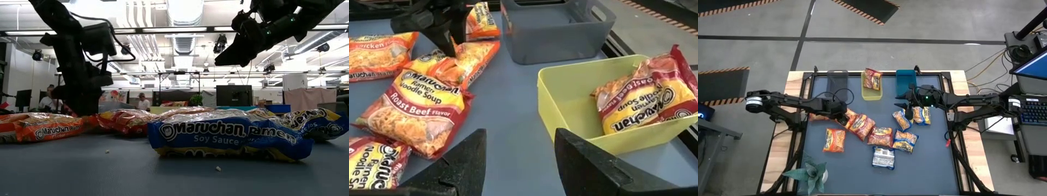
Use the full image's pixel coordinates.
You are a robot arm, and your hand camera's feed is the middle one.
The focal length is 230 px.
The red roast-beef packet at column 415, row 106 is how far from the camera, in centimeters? ~28.9 centimeters
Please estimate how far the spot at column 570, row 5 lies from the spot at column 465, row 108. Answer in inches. ~14.0 inches
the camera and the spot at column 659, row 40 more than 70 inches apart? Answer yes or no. yes
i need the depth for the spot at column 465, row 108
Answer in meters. ~0.316 meters
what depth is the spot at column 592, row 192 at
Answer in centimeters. ~7.6 centimeters
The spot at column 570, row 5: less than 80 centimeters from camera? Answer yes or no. yes
